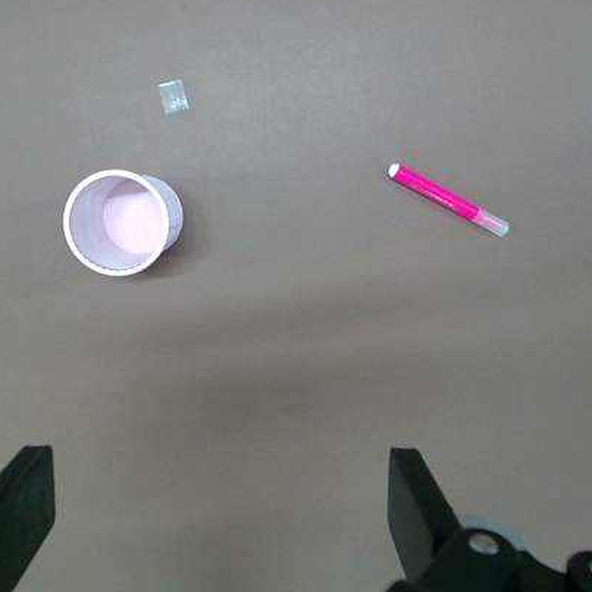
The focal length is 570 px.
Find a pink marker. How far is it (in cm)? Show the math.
Pixel: (403, 174)
Endpoints: (390, 168), (507, 230)
Span in pixels = √((507 − 390)² + (230 − 168)²) = 132 px
Actual span ≈ 13.3 cm
Depth = focal length × actual span / span in pixels = 570 × 13.3 / 132 = 57.4 cm
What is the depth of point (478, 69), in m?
0.553
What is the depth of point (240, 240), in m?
0.579
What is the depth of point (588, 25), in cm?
54.5
